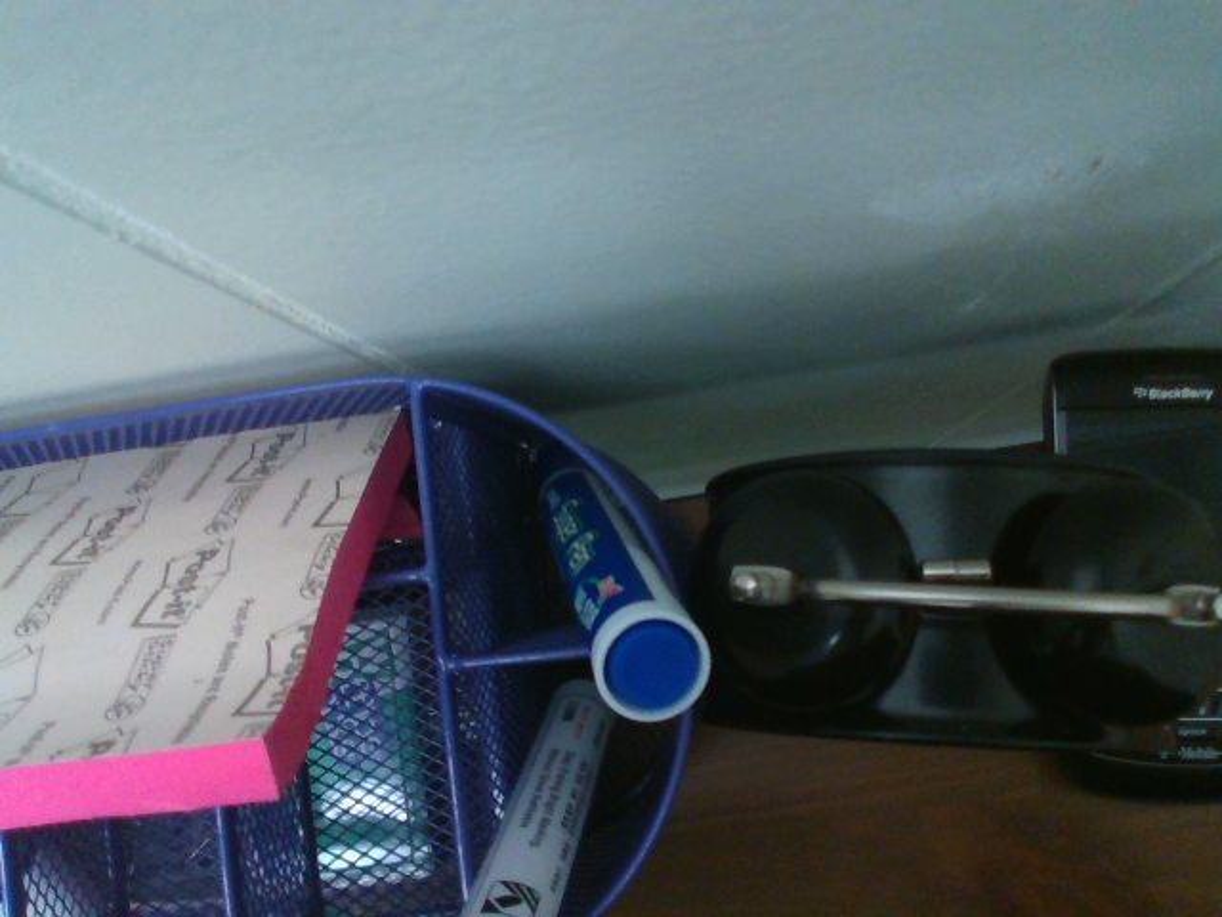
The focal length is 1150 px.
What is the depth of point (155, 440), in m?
0.226
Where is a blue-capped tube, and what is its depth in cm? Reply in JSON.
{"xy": [611, 595], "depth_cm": 17.2}
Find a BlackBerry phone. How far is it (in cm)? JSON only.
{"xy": [1146, 409], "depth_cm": 26.6}
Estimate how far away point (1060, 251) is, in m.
0.207
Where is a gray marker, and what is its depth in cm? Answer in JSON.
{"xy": [545, 824], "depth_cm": 20.2}
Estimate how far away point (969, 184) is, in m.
0.165
